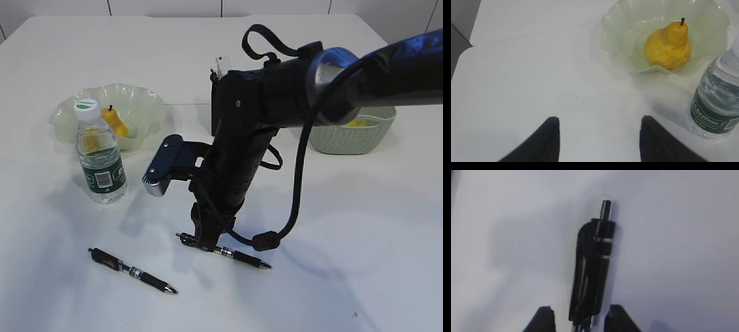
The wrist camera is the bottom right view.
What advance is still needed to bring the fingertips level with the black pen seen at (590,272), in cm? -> 3.2
